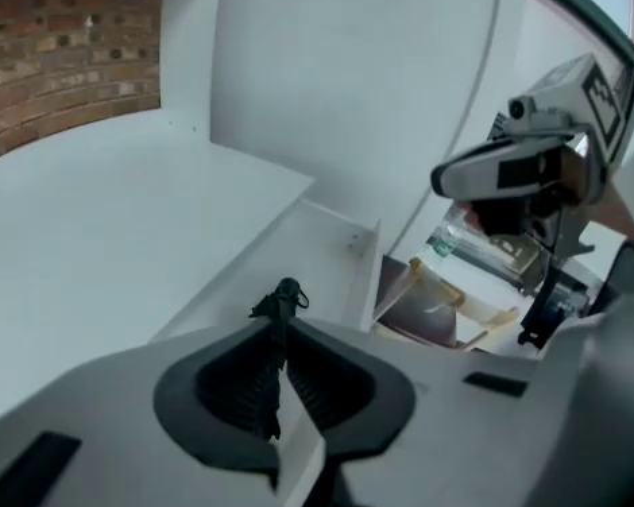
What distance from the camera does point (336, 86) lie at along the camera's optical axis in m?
0.58

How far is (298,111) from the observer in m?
0.67

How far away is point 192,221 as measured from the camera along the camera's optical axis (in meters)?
0.28

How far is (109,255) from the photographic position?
188 mm

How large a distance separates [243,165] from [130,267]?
36.6 cm

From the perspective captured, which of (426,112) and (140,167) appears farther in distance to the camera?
(426,112)

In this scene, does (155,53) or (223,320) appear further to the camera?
(155,53)

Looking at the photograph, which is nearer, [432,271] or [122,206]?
[122,206]

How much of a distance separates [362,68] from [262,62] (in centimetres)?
38.9

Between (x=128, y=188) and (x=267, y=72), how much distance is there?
27.21 inches

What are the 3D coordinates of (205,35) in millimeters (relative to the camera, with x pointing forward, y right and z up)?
(294, -265, 567)

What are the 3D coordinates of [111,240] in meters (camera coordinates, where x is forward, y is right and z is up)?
(0.200, -0.288, 0.006)

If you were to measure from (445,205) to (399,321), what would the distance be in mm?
461

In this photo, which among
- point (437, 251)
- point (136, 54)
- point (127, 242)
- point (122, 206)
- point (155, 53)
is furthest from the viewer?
point (437, 251)

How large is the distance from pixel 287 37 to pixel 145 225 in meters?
0.80

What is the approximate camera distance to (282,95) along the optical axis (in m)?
0.64

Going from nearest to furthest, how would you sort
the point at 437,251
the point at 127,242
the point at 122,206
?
the point at 127,242
the point at 122,206
the point at 437,251

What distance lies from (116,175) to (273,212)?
36.0 cm

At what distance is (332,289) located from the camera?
429 millimetres

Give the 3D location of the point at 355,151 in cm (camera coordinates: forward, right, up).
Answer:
(71.4, 15.7, 37.7)

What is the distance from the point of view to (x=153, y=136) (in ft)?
1.44

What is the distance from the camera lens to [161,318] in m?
0.17

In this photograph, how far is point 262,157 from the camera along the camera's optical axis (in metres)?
0.83
